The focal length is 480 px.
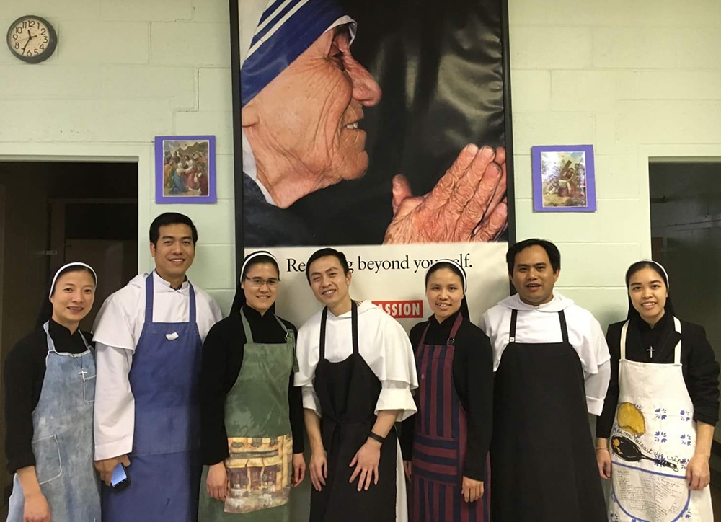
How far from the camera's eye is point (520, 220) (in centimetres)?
212

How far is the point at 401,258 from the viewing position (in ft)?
6.79

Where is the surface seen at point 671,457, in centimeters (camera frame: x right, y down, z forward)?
(112, 71, 174)

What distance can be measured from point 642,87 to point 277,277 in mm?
1821

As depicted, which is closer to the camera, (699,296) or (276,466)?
(276,466)

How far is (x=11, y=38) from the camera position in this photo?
2.05 metres

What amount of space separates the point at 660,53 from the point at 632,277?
42.6 inches

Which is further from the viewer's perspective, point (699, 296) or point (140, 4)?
point (699, 296)

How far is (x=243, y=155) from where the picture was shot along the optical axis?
2059 mm

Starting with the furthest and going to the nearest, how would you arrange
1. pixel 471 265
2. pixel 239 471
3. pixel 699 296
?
pixel 699 296
pixel 471 265
pixel 239 471

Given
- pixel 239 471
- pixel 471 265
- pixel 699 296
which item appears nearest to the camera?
pixel 239 471

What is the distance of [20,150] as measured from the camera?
2.05m

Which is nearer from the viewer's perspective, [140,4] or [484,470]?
[484,470]

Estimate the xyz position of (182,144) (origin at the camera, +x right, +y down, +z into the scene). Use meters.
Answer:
(-0.77, -0.50, 2.07)

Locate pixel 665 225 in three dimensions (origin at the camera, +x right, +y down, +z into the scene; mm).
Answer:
(2224, -261, 3529)

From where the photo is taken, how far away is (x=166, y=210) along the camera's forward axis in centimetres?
206

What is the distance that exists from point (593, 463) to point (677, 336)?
57 centimetres

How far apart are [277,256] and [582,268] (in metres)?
1.33

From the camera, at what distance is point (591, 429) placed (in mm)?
2014

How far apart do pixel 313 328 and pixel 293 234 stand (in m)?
0.47

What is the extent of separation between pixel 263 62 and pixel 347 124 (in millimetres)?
448

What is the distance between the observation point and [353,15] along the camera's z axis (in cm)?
210

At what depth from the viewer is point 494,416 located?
1.78m
